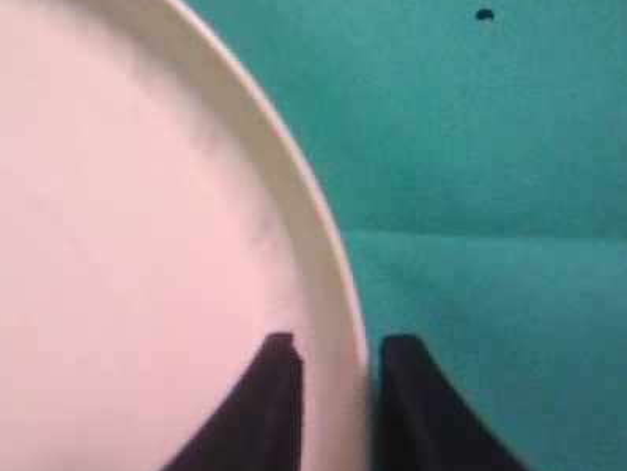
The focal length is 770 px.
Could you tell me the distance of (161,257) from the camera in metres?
0.155

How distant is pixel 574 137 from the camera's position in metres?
0.168

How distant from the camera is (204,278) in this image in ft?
0.511

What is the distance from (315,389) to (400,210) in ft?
0.136

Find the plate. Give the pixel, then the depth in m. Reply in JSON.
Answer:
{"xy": [25, 237], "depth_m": 0.154}

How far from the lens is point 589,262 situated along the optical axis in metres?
0.170

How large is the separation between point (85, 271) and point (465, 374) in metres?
0.082

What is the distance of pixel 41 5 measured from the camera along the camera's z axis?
0.150 meters

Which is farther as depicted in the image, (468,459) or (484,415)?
(484,415)

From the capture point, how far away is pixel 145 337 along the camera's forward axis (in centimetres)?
15.6

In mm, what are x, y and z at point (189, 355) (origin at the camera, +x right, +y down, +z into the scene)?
(-24, 23, 157)

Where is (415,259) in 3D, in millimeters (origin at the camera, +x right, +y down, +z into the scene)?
(22, 5, 167)

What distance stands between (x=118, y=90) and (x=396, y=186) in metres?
0.061

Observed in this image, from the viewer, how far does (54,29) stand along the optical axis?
5.95 inches

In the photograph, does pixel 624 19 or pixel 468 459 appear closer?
pixel 468 459

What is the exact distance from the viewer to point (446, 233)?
167mm

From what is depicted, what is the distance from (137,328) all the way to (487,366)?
0.074m
